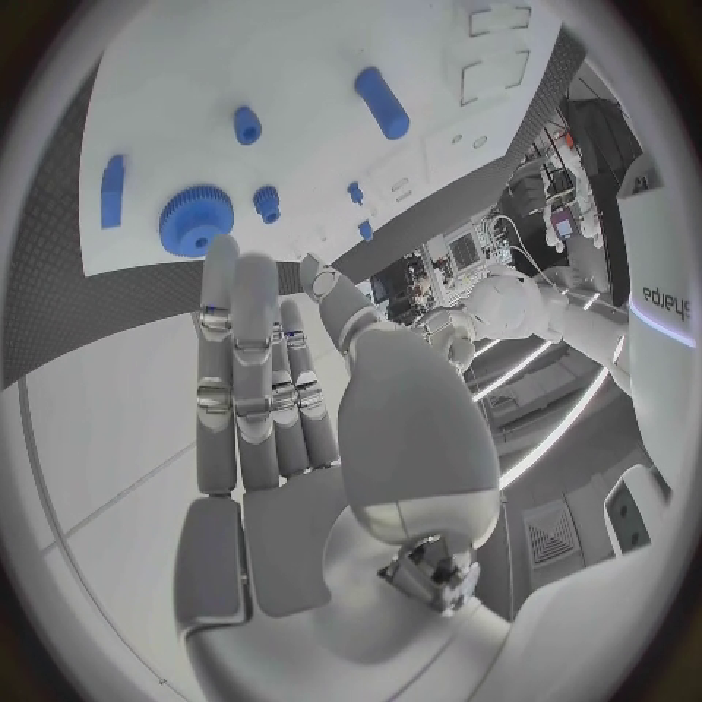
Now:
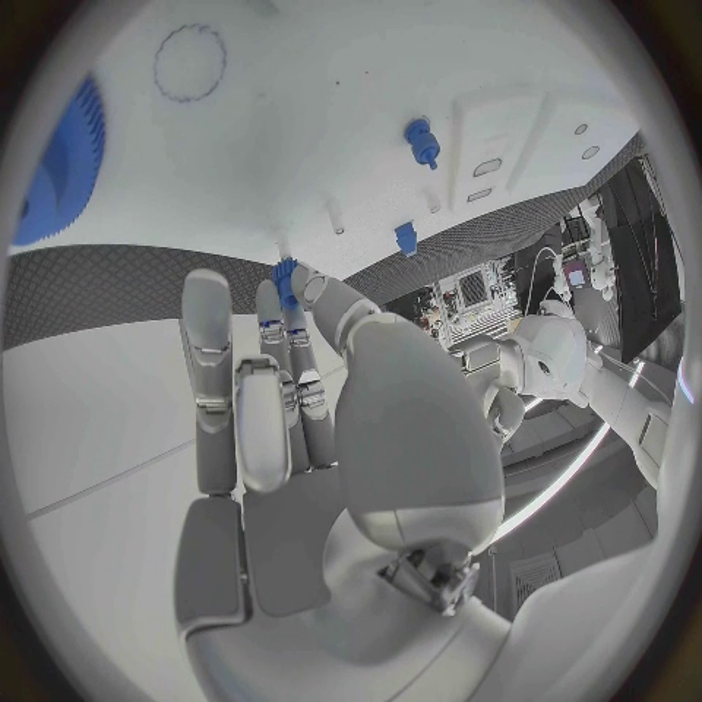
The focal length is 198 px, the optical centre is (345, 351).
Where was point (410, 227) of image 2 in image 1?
[367, 223]
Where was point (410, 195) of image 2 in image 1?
[360, 210]
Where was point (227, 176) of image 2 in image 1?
[270, 229]
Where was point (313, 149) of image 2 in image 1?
[306, 211]
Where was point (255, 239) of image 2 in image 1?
[279, 251]
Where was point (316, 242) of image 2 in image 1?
[311, 245]
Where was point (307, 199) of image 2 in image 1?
[305, 229]
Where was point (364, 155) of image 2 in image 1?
[329, 205]
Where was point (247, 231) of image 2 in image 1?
[276, 248]
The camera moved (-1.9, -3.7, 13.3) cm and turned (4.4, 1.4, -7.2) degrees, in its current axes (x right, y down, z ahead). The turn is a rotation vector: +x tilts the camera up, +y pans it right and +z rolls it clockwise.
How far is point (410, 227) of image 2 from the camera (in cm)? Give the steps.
In image 1: (367, 223)
Lens distortion: too large to triangulate
Depth ≈ 17.7 cm
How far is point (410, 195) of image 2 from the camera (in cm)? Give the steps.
In image 1: (360, 210)
Lens distortion: too large to triangulate
Depth ≈ 13.6 cm
